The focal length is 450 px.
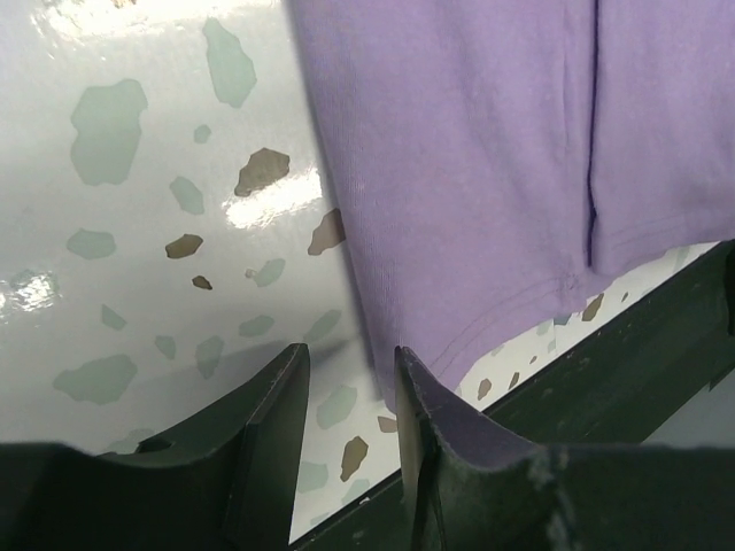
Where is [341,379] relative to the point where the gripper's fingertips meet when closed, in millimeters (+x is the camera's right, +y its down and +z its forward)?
(-4, 14, 22)

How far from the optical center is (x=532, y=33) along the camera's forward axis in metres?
0.170

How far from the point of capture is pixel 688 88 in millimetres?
233

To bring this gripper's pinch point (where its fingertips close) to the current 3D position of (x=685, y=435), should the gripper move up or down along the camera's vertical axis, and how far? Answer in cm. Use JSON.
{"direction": "down", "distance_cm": 9.7}

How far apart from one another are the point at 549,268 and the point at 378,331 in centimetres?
9.6

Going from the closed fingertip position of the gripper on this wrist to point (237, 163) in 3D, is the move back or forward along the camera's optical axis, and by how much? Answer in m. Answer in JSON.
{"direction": "back", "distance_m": 0.019}

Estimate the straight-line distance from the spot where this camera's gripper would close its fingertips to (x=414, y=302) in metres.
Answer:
0.032

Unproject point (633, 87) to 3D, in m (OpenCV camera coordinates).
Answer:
(0.122, -0.091, 0.210)

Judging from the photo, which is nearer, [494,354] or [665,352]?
[494,354]

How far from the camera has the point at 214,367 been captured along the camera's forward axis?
5.63 inches

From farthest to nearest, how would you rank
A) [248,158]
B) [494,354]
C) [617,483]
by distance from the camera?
1. [494,354]
2. [248,158]
3. [617,483]

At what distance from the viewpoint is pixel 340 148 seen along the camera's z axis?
0.143m

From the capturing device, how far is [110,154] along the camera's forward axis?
0.371 ft

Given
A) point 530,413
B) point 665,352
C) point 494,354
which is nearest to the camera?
point 494,354

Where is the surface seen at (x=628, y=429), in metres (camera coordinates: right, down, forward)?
(0.168, 0.100, 0.293)

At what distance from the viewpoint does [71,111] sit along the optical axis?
107 mm

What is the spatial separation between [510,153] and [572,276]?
6.9 centimetres

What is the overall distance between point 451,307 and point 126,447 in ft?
0.398

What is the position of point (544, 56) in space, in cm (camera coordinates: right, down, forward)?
(6.8, -8.9, 17.7)

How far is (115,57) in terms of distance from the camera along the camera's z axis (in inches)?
4.25

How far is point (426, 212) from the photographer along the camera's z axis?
168 millimetres

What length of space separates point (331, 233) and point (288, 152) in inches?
1.19

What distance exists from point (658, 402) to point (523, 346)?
0.156 meters

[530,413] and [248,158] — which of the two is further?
[530,413]

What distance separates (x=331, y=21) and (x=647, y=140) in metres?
0.180

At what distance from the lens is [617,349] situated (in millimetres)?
263

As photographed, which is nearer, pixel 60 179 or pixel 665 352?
pixel 60 179
